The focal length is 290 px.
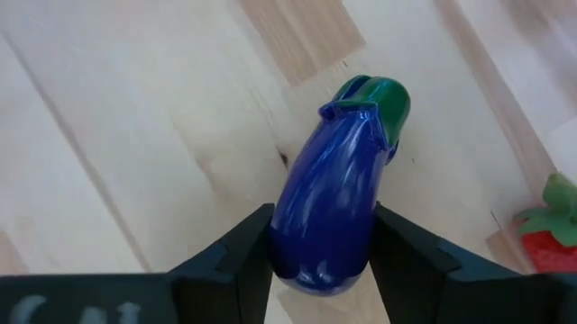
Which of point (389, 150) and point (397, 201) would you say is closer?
point (389, 150)

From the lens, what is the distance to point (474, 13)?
11.9cm

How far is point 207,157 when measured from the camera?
12.1 centimetres

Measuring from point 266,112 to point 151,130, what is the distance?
48mm

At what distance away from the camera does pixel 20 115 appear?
0.122 meters

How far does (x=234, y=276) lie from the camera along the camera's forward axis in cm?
5.8

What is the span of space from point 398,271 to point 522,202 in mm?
80

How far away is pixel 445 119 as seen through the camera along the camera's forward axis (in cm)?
11.9

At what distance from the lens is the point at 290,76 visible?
0.394 feet

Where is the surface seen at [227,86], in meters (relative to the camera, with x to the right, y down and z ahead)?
(-0.026, -0.032, 0.121)

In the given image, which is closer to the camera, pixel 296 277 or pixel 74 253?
pixel 296 277

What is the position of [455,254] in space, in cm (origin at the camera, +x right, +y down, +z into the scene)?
(3.7, 2.0, 6.6)

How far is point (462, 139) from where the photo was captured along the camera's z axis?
0.119 meters

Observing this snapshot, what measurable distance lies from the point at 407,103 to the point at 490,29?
0.061 m

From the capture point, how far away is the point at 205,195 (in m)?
0.121

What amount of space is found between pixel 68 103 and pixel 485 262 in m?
0.155

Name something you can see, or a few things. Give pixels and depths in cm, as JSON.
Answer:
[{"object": "strawberry", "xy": [548, 236], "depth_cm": 11.2}, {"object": "eggplant", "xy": [333, 207], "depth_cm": 8.0}]
